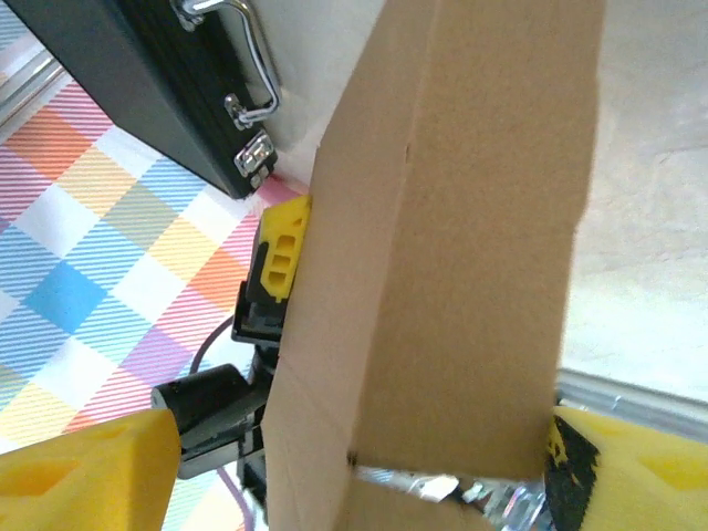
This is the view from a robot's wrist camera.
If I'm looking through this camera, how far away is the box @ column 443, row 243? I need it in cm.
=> 8.3 cm
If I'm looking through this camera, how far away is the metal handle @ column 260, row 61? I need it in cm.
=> 29.6 cm
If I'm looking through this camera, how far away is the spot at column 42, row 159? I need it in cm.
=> 68.6 cm
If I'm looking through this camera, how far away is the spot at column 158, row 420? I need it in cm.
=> 8.6 cm
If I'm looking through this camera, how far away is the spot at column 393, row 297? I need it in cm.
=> 8.1 cm
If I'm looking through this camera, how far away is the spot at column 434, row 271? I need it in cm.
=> 8.2 cm
